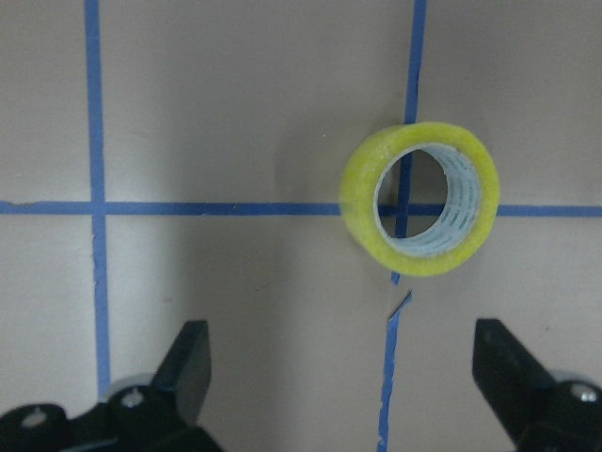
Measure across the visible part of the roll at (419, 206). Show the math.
Physical span ~ 10.8 cm
Opposite edges: (419, 123), (419, 275)
Span in the image = 275 - 123 = 152 px
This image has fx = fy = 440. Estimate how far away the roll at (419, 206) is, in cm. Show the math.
Depth = focal length * physical span / span in the image = 440 * 10.8 / 152 = 31.3 cm
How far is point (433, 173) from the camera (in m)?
0.362
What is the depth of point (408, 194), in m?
0.363
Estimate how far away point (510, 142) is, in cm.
36.7
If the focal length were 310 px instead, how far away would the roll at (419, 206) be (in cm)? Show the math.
Depth = focal length * physical span / span in the image = 310 * 10.8 / 152 = 22.0 cm
